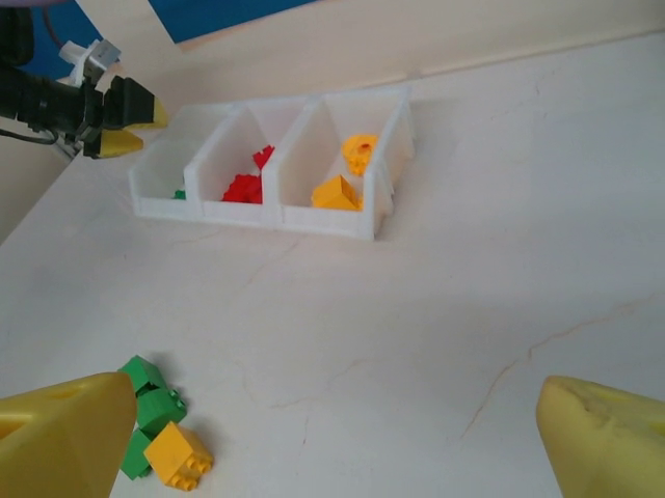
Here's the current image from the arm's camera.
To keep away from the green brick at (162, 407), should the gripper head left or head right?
right
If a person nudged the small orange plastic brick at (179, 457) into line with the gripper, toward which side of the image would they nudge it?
right
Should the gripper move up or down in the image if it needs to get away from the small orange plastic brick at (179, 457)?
up
